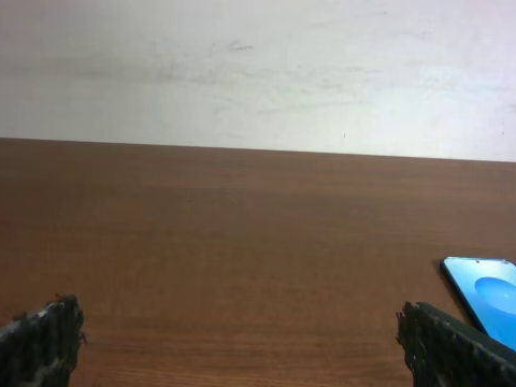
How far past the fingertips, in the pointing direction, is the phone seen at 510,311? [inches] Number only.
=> 6.3
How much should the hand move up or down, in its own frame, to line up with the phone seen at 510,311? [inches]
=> down 6.2
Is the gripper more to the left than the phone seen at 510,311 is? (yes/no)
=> Yes
